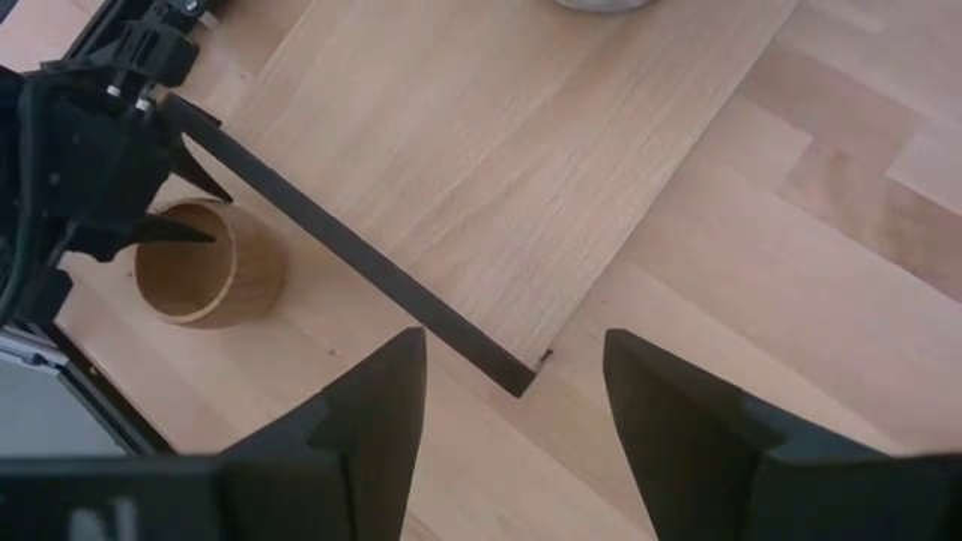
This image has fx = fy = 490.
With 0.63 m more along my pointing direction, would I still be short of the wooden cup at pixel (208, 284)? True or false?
False.
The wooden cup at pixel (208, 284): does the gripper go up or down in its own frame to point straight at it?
Go down.
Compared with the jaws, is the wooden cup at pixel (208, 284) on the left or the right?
That's left.
